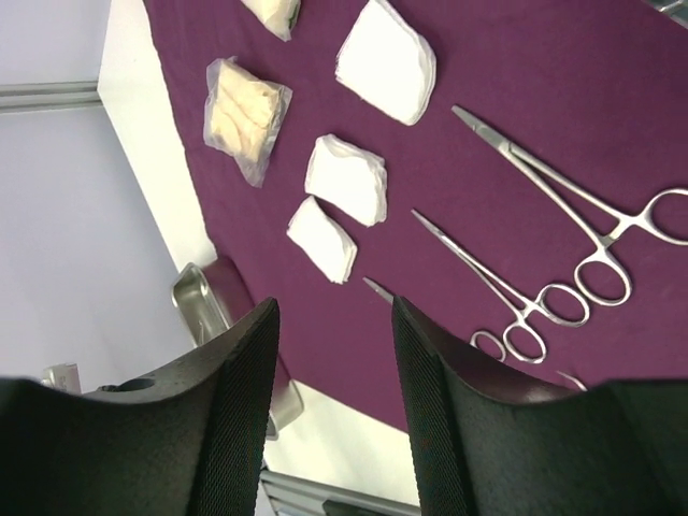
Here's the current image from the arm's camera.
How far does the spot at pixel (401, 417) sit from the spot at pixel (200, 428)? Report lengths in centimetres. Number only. 33.8
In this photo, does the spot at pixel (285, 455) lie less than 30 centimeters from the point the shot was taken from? no
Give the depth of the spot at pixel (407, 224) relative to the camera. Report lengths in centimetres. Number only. 29.9
